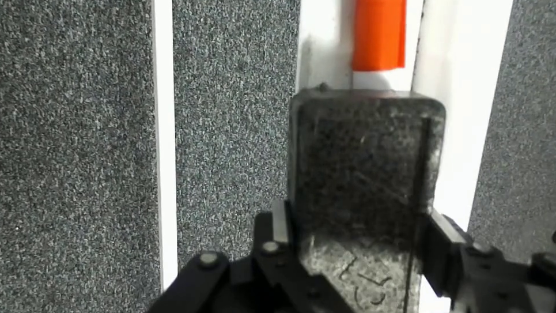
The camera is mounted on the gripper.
1. Camera-wise, the point at <463, 124> or the point at <254, 67>, which is closer?
The point at <463, 124>
2. The point at <136, 219> vs the point at <300, 242>: is the first one farther from the camera?
Yes
3. Can you tell how far the point at <551, 71> is from the camera?
154.4 cm
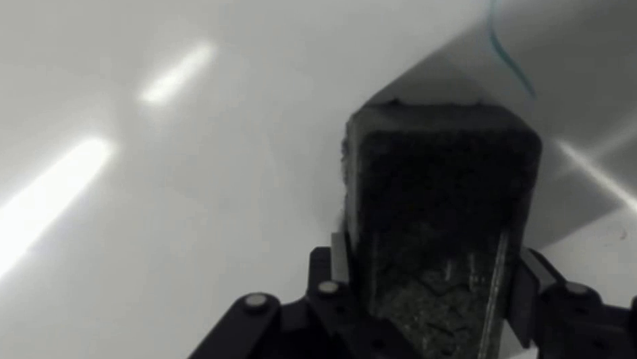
4. Camera-wise, the point at <311, 175> or the point at <330, 274>, which is closer?
The point at <330, 274>
5. Can you tell how far the point at <546, 127> is from the camera?
14.8 cm
